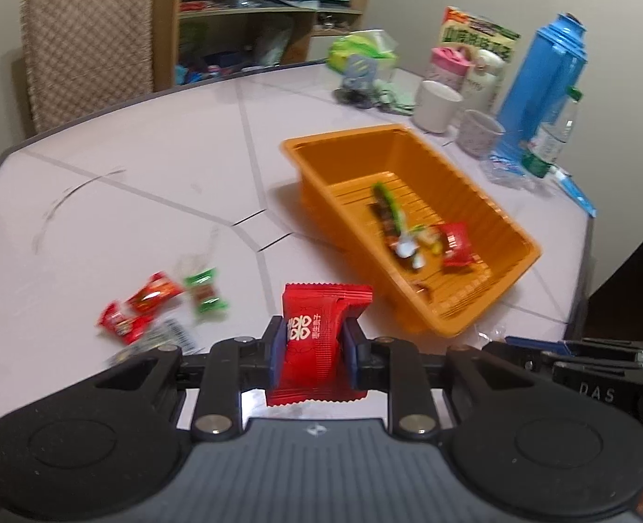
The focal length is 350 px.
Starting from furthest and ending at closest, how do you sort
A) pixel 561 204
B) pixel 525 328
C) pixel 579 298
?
1. pixel 561 204
2. pixel 579 298
3. pixel 525 328

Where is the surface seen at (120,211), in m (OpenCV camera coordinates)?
(-0.229, -0.054, 0.347)

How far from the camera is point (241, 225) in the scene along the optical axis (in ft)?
1.233

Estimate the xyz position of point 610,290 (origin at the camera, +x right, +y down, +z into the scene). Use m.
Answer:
(1.259, 0.151, 1.127)

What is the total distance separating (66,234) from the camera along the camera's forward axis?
31.0 cm

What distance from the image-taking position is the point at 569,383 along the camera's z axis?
0.134 m

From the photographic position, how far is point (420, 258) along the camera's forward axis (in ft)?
1.249

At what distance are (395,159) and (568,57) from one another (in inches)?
17.49

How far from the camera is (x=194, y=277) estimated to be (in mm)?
302

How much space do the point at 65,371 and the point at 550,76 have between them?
82.4cm

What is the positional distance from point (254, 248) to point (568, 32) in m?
0.706

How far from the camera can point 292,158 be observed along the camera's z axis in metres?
0.360

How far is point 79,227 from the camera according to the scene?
31.9 cm

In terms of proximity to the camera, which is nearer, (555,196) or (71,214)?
(71,214)

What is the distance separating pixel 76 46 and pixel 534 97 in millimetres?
1207

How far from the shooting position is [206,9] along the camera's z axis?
2.654 ft

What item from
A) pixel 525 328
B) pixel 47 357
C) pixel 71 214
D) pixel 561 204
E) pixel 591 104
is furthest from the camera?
pixel 591 104

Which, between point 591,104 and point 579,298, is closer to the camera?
point 579,298

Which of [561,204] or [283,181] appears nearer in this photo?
[283,181]

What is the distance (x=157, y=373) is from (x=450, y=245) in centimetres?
37.0

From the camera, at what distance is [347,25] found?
1.300 metres

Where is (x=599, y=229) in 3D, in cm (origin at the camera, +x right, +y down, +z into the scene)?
(108.4, -10.3, 103.2)

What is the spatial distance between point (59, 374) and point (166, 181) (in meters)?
0.261
